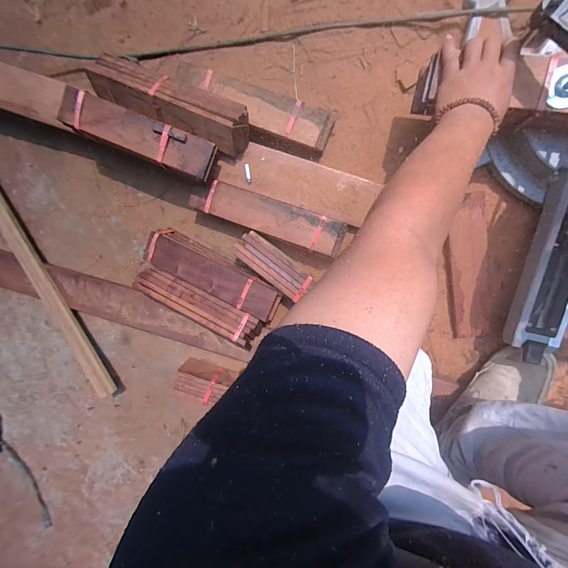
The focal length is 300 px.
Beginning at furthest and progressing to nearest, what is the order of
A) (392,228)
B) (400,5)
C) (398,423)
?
(400,5) → (398,423) → (392,228)

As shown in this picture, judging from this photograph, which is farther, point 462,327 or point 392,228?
point 462,327

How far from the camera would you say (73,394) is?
809 mm

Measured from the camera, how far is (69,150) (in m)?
0.75

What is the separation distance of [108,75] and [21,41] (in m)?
0.54

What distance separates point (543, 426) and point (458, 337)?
19.5 centimetres

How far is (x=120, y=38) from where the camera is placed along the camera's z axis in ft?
2.26

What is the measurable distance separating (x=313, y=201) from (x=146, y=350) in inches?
21.33

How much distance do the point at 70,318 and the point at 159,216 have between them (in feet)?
1.25

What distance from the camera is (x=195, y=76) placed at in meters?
0.58

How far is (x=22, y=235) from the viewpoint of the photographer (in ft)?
2.84

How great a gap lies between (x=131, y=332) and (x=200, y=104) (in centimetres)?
54.3

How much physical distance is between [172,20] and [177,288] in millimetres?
590

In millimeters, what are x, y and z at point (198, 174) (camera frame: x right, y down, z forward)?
(-156, -197, 534)

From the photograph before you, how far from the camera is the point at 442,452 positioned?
1.699 ft

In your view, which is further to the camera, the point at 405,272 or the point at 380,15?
the point at 380,15

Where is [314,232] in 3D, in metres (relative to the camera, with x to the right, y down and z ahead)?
(0.057, -0.097, 0.552)

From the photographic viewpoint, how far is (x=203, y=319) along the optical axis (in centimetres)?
58.9

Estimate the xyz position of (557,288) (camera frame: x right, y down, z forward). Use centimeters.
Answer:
(44.1, 0.7, 47.6)

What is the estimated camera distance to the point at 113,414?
0.79 meters

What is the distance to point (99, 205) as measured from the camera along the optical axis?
0.78 meters

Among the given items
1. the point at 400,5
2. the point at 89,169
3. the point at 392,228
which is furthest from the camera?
the point at 89,169
